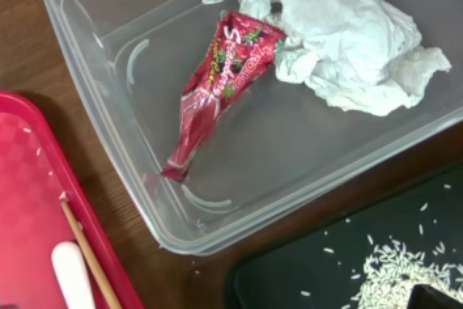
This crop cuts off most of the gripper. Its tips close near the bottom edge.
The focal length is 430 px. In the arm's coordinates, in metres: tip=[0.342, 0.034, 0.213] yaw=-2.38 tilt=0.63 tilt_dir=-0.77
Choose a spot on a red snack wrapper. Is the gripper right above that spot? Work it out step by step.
Red snack wrapper: at (247, 39)
Spot straight below the gripper: (211, 256)
Gap right in the image: about 0.027 m
Gap up in the image: about 0.158 m
Image right, in the arm's axes = (cos(yaw), sin(yaw)) = (cos(-2.38), sin(-2.38)) = (-0.724, -0.690)
Image up, in the arm's axes = (-sin(yaw), cos(yaw)) = (0.690, -0.724)
Move = gap right * image right + gap up * image up = 0.027 * (-0.724, -0.690) + 0.158 * (0.690, -0.724) = (0.089, -0.133) m
Goal = tip + move = (0.342, 0.034) + (0.089, -0.133) = (0.431, -0.099) m
Distance to move = sqrt(0.089^2 + (-0.133)^2) = 0.160 m
Lined up (within 0.02 m)? 0.160 >= 0.02, so no
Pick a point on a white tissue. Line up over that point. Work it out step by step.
White tissue: at (352, 53)
Spot straight below the gripper: (211, 256)
Gap right in the image: about 0.092 m
Gap up in the image: about 0.132 m
Image right, in the arm's axes = (cos(yaw), sin(yaw)) = (cos(-2.38), sin(-2.38)) = (-0.724, -0.690)
Image up, in the arm's axes = (-sin(yaw), cos(yaw)) = (0.690, -0.724)
Move = gap right * image right + gap up * image up = 0.092 * (-0.724, -0.690) + 0.132 * (0.690, -0.724) = (0.024, -0.159) m
Goal = tip + move = (0.342, 0.034) + (0.024, -0.159) = (0.366, -0.125) m
Distance to move = sqrt(0.024^2 + (-0.159)^2) = 0.161 m
Lined up already (within 0.02 m)? 0.161 >= 0.02, so no
